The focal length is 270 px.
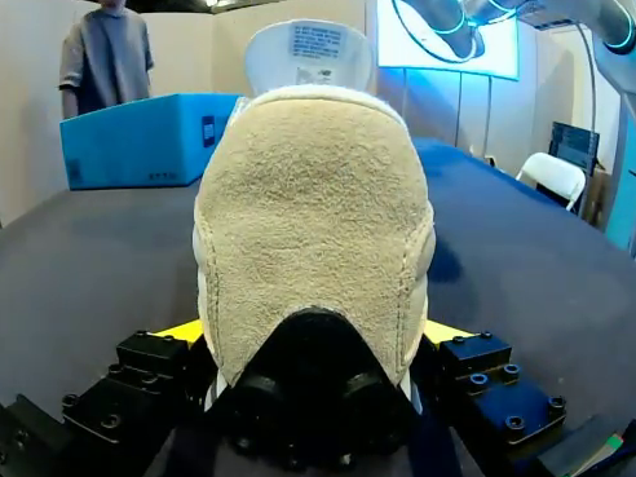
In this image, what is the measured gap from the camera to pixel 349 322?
7.2 centimetres

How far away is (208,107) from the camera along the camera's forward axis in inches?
16.35

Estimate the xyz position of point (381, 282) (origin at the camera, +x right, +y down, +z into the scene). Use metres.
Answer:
(0.018, 0.013, 0.076)

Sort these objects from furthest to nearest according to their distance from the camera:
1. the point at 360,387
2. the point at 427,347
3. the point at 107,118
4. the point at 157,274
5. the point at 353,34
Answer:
the point at 107,118
the point at 157,274
the point at 353,34
the point at 427,347
the point at 360,387

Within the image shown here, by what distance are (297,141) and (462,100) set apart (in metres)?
2.290

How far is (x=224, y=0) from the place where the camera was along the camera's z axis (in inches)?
154.39

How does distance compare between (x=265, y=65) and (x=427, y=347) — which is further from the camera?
(x=265, y=65)

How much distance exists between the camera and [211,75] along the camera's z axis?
2218mm

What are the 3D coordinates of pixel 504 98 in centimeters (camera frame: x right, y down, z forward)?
(159.4, -113.7, 168.8)

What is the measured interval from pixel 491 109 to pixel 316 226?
245.4 centimetres

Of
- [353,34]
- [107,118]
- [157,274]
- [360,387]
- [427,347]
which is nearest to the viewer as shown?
[360,387]

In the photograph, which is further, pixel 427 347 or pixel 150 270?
pixel 150 270

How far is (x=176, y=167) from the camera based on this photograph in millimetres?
358

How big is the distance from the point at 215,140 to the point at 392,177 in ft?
1.559

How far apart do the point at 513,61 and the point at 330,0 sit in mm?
1618

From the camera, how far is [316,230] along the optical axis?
74mm

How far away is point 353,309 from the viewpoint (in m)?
0.075

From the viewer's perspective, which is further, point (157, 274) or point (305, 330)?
point (157, 274)

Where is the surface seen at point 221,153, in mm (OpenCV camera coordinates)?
(-28, -24, 73)

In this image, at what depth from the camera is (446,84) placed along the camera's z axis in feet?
5.701

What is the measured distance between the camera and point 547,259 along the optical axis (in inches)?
8.10

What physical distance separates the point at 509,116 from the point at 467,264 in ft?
7.899

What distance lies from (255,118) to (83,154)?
49.8 cm
